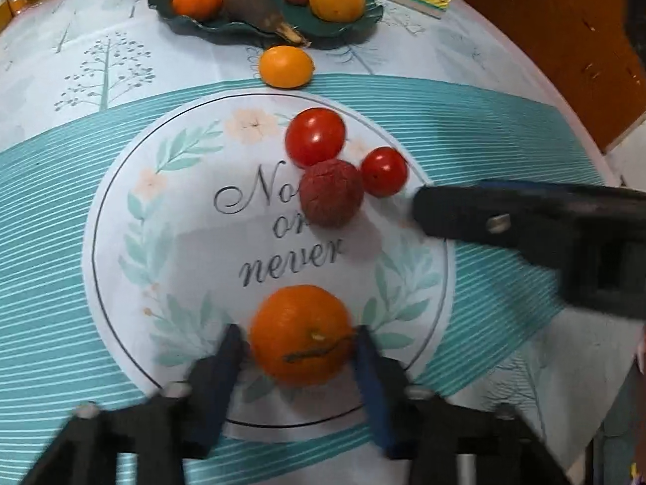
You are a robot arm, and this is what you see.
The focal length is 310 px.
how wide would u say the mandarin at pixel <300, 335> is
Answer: roughly 0.039 m
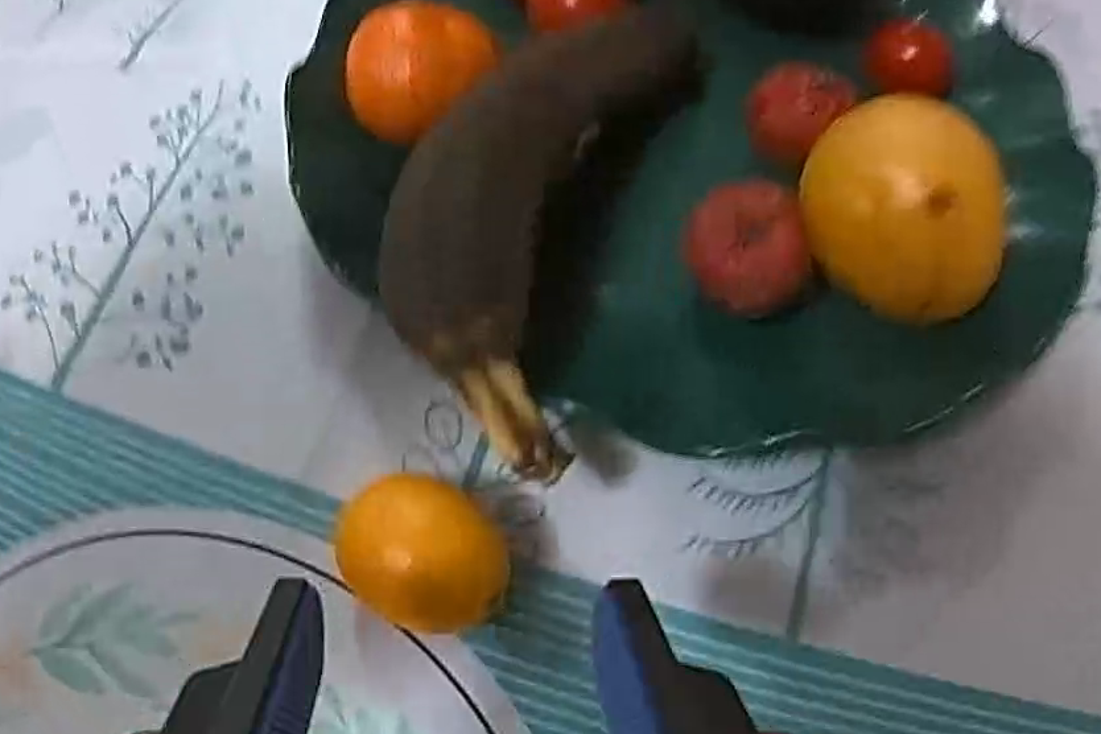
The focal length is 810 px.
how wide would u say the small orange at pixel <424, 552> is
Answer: roughly 0.038 m
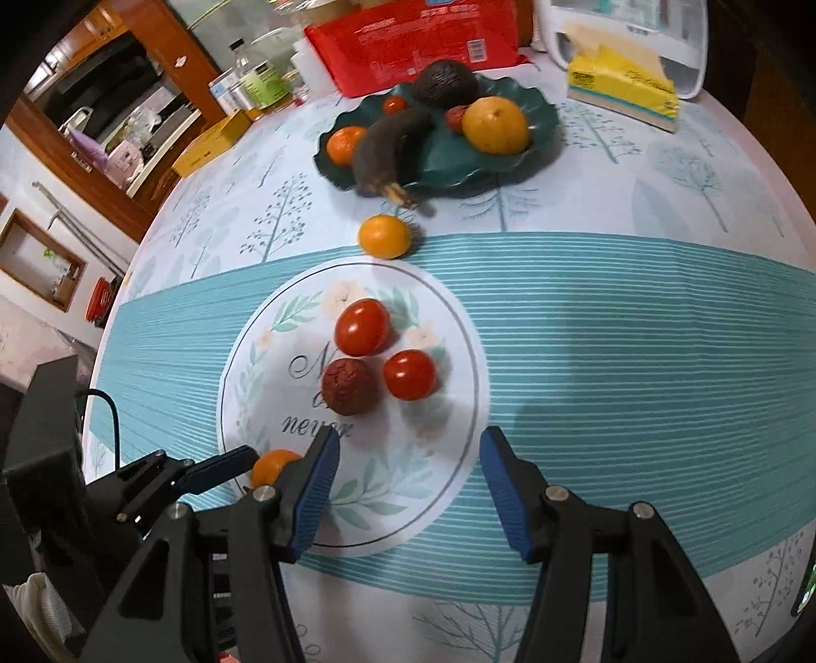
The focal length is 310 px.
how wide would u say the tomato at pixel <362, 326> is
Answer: roughly 0.035 m
